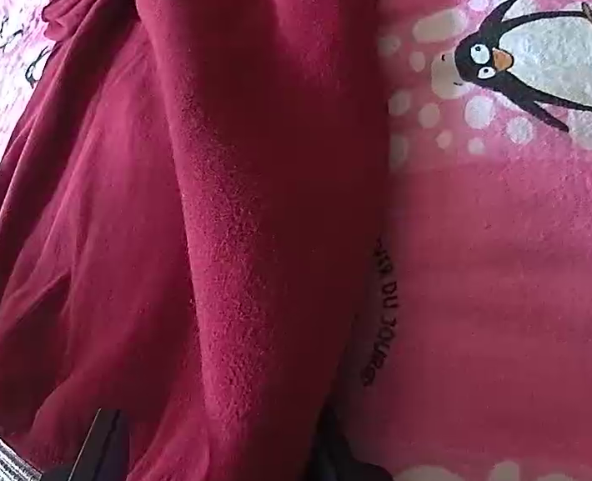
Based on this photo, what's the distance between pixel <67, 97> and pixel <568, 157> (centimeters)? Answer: 27.8 centimeters
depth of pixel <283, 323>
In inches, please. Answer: 4.5 inches
